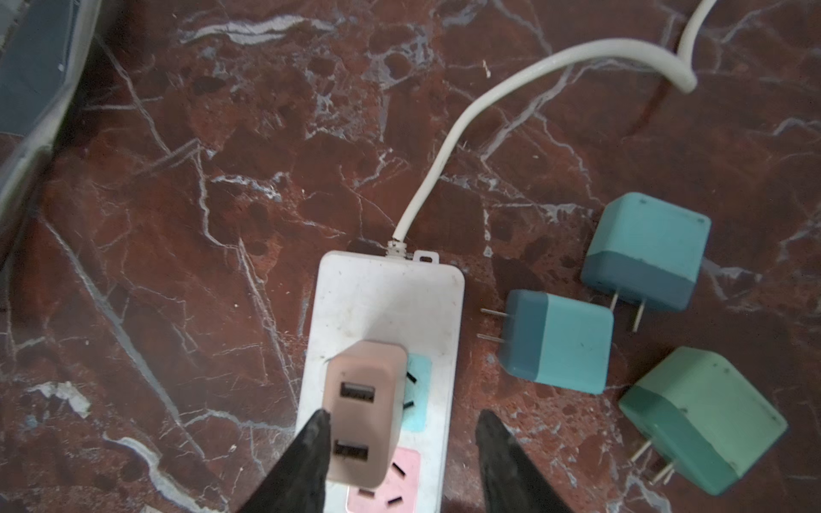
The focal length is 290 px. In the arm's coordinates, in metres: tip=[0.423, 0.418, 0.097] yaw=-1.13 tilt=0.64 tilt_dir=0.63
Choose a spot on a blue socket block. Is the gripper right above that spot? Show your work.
Blue socket block: pixel (642, 260)
Spot straight below the gripper: (410, 400)
Gap right in the image ~ 0.110 m
Gap up in the image ~ 0.058 m
Image right, in the arm's axes = (cos(yaw), sin(yaw)) = (cos(-1.13), sin(-1.13)) = (0.427, -0.904)
Image up, in the arm's axes = (-sin(yaw), cos(yaw)) = (0.904, 0.427)
Move = gap right * image right + gap up * image up = 0.110 * (0.427, -0.904) + 0.058 * (0.904, 0.427) = (0.099, -0.075) m
New position = tip + move = (0.423, 0.418) + (0.099, -0.075) = (0.522, 0.343) m
Distance to move = sqrt(0.099**2 + (-0.075)**2) = 0.124 m
Lined up (within 0.02 m)? 0.124 >= 0.02, so no
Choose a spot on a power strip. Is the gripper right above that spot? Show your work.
Power strip: pixel (386, 300)
Spot straight below the gripper: (410, 400)
Gap right in the image ~ -0.016 m
Gap up in the image ~ 0.039 m
Image right, in the arm's axes = (cos(yaw), sin(yaw)) = (cos(-1.13), sin(-1.13)) = (0.427, -0.904)
Image up, in the arm's axes = (-sin(yaw), cos(yaw)) = (0.904, 0.427)
Move = gap right * image right + gap up * image up = -0.016 * (0.427, -0.904) + 0.039 * (0.904, 0.427) = (0.028, 0.031) m
New position = tip + move = (0.423, 0.418) + (0.028, 0.031) = (0.451, 0.449) m
Distance to move = sqrt(0.028**2 + 0.031**2) = 0.042 m
Lined up (within 0.02 m)? 0.042 >= 0.02, so no
